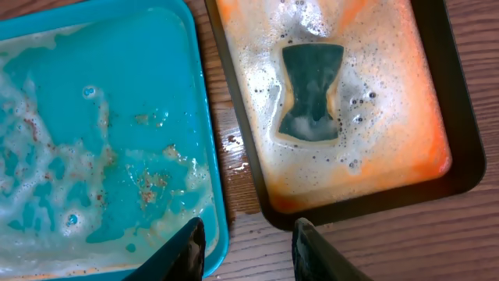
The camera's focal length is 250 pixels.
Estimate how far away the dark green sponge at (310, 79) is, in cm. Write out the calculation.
True size ≈ 8.9 cm
Edges: (309, 140), (312, 44)
Apparent size = √((312 - 309)² + (140 - 44)²) = 96 px
Depth = focal length · true size / apparent size = 250 · 8.9 / 96 = 23.2 cm
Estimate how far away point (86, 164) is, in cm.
28.2
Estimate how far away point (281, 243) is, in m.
0.264
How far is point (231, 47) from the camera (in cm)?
25.1
